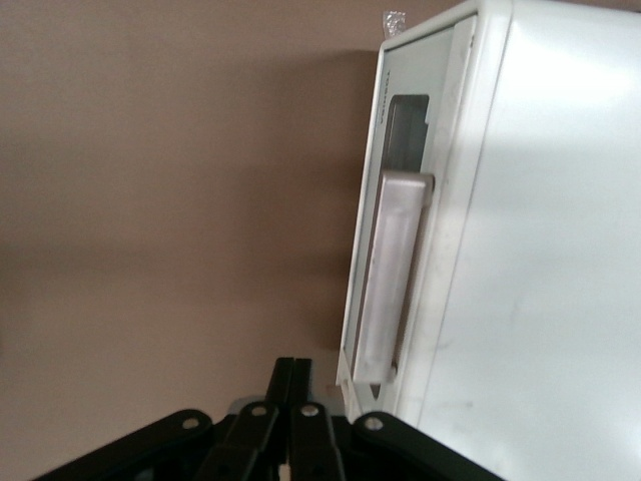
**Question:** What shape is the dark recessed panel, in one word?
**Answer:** Rectangle

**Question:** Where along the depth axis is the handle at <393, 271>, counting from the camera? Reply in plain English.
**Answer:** By my estimate, the handle at <393, 271> is 22 cm from the camera.

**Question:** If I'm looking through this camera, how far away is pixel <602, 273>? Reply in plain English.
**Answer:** In camera coordinates, pixel <602, 273> has a depth of 21 cm.

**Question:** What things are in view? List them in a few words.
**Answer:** White boxy unit with a handle, black gripper, small crinkly shiny item, brownish surface

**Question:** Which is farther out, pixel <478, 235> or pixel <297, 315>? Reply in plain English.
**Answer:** Given pixel <478, 235> and pixel <297, 315>, the farther one from the lens is pixel <297, 315>.

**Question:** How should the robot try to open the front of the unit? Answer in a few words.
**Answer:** Grip the long raised bar and pull gently

